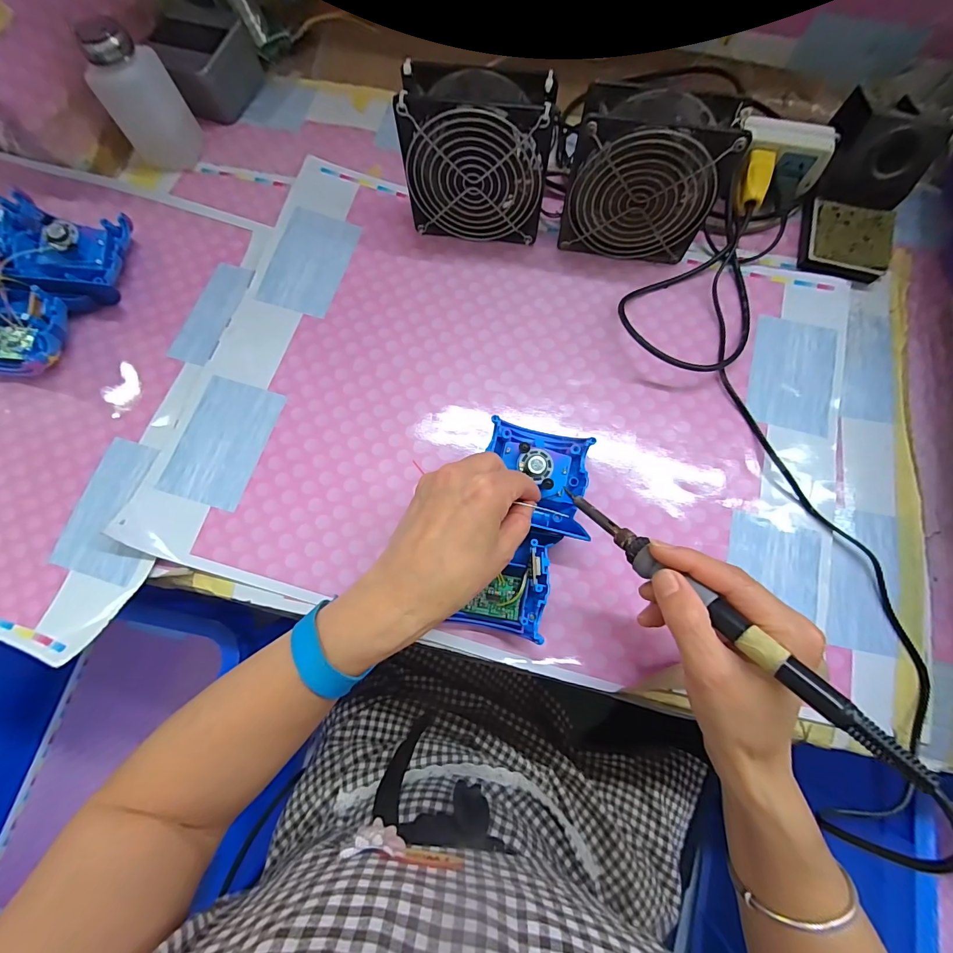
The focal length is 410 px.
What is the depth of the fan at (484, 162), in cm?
35.6
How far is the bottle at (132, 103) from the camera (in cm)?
39.8
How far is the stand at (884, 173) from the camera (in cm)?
37.8
